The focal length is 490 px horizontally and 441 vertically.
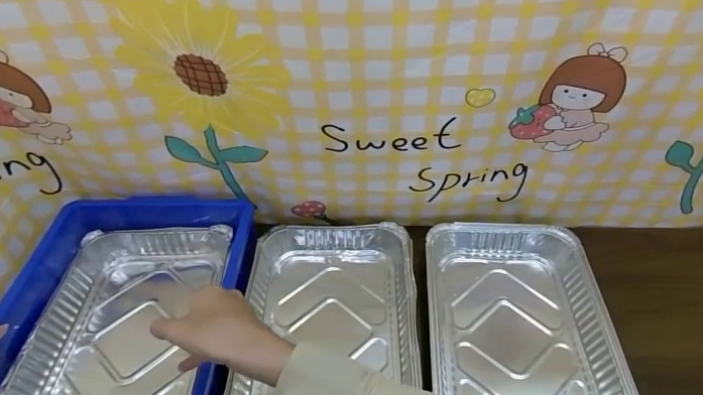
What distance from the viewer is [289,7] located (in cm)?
42.8

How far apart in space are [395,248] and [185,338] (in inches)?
13.58

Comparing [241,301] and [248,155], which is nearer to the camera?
[241,301]

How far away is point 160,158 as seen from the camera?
63.0cm

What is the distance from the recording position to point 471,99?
0.52 meters

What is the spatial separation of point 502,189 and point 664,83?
24.0 centimetres

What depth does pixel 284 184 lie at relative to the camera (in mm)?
655

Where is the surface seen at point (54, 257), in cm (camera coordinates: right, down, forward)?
(-36.6, 8.2, 63.5)

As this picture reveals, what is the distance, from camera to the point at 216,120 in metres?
0.57

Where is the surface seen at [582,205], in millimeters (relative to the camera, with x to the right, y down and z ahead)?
(332, 12, 687)

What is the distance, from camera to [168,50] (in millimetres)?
499

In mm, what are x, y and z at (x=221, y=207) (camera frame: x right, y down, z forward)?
(-172, 14, 666)

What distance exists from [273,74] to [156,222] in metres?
0.36

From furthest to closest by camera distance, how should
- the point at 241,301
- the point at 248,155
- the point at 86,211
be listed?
1. the point at 86,211
2. the point at 248,155
3. the point at 241,301

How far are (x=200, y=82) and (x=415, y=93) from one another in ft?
0.74

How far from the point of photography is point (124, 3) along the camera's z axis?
467mm

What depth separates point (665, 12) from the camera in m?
0.45

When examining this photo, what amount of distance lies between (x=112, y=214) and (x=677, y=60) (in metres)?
0.72

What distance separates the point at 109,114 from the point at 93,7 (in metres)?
0.14

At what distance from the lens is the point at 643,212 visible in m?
0.70

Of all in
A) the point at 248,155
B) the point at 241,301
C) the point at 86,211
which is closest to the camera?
the point at 241,301
